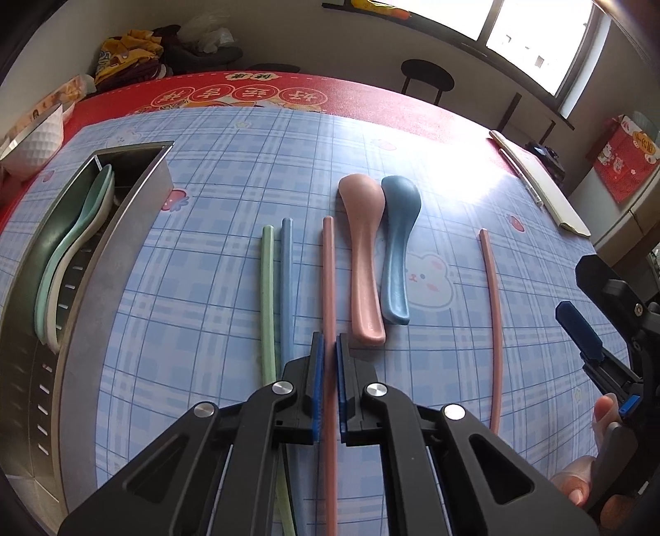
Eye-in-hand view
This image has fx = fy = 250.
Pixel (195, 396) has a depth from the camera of 10 cm.
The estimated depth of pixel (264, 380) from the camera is 11 cm.
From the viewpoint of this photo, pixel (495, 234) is 21 cm away.
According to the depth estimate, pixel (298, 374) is 9 cm from the camera.
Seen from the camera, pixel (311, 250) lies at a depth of 16 cm.
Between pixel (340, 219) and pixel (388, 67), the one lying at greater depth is pixel (388, 67).
